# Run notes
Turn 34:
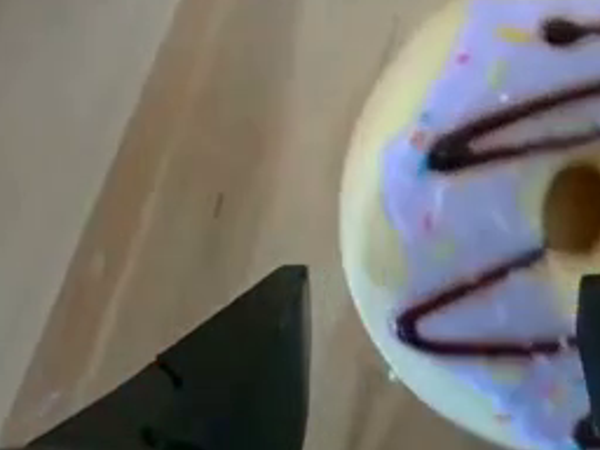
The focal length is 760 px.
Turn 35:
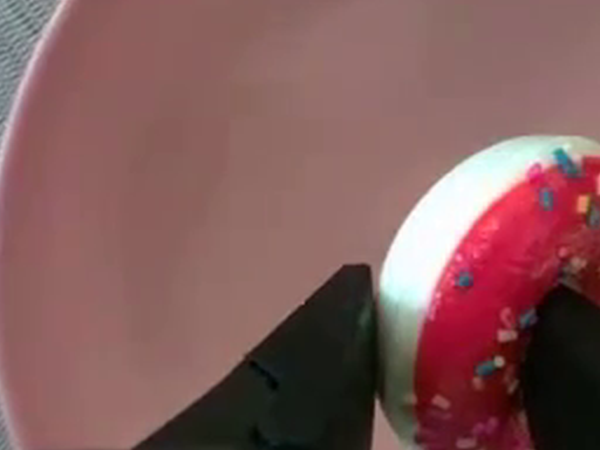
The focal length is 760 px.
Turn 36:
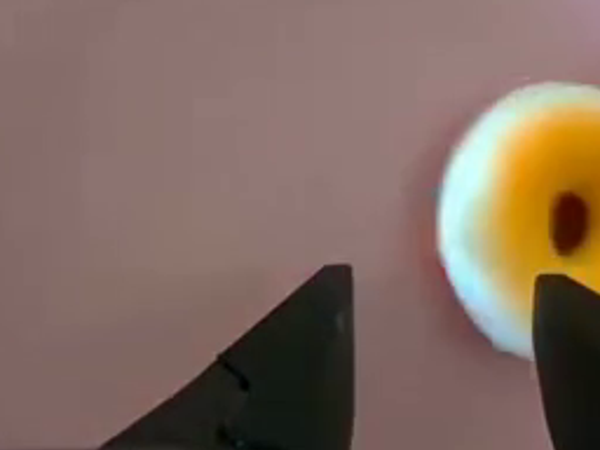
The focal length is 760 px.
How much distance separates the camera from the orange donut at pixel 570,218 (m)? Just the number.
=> 0.146
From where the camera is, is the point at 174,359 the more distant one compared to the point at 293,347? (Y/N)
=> Y
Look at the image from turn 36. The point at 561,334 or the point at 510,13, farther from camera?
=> point at 510,13
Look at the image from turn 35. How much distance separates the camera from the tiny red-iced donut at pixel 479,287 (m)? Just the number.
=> 0.087
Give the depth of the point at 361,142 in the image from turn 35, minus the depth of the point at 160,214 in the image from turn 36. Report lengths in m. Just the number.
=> 0.043
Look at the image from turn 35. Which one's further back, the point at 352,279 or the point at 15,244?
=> point at 15,244
